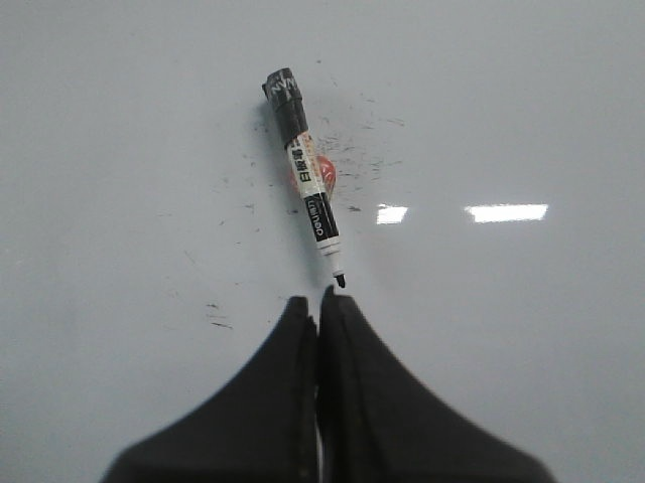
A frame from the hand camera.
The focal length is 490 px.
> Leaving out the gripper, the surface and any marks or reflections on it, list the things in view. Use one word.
Marker
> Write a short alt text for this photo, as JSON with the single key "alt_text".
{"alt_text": "A black and white marker pen on a scuffed, glossy pale surface, with a dark gripper in the foreground"}
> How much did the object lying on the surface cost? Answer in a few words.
Can't tell from the photo
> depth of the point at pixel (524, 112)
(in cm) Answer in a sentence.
From the lens, the point at pixel (524, 112) is about 32.2 centimetres away.
